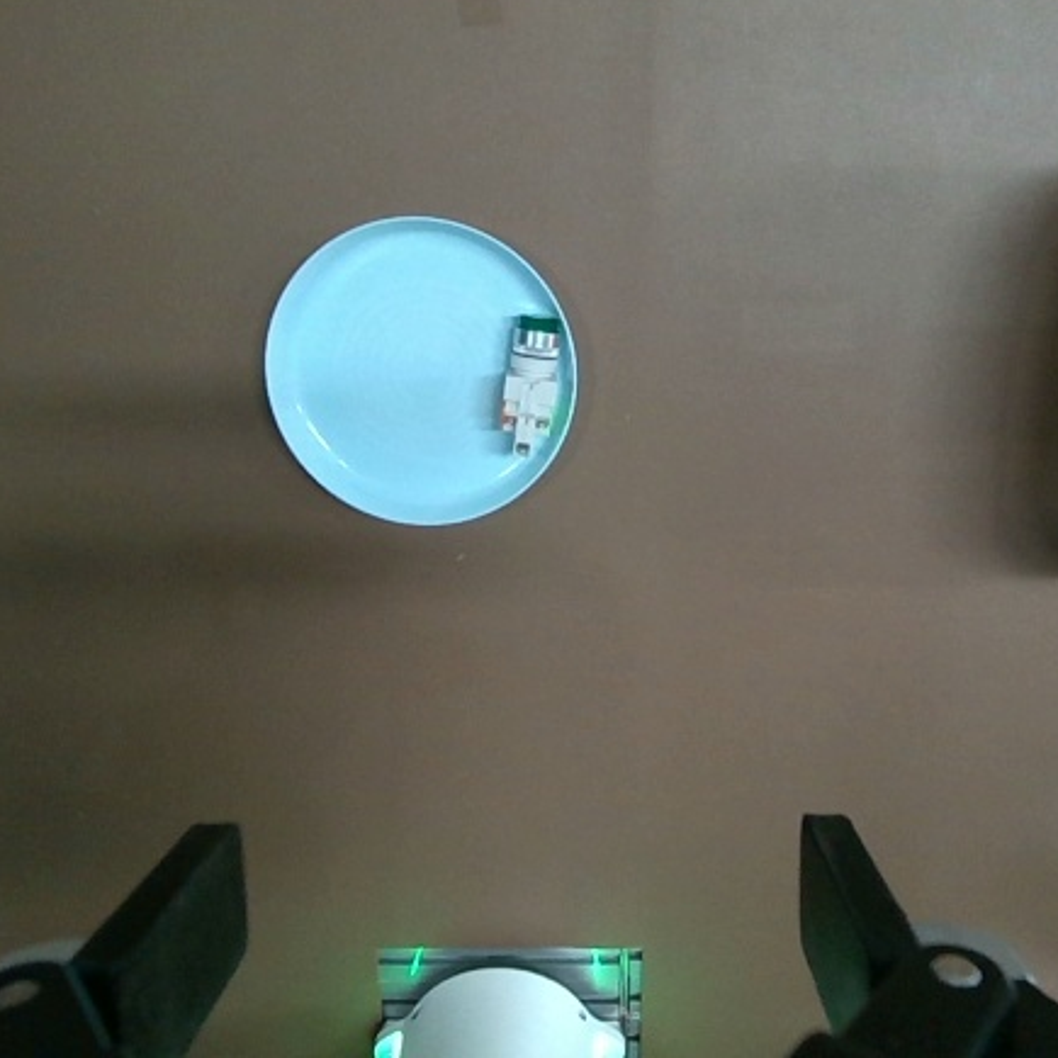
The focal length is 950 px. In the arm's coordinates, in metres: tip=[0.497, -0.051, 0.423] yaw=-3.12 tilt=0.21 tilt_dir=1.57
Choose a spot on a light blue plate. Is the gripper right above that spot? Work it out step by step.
Light blue plate: at (392, 327)
Spot straight below the gripper: (571, 387)
Offset right in the picture ≈ -0.106 m
Offset up in the picture ≈ 0.035 m
Picture right, in the arm's axes = (cos(yaw), sin(yaw)) = (cos(-3.12), sin(-3.12)) = (-1.000, -0.022)
Picture up, in the arm's axes = (-sin(yaw), cos(yaw)) = (0.022, -1.000)
Move = offset right * picture right + offset up * picture up = -0.106 * (-1.000, -0.022) + 0.035 * (0.022, -1.000) = (0.107, -0.033) m
Target = tip + move = (0.497, -0.051) + (0.107, -0.033) = (0.604, -0.084) m
Distance to move = sqrt(0.107^2 + (-0.033)^2) = 0.112 m
Lined up (within 0.02 m)? 0.112 >= 0.02, so no
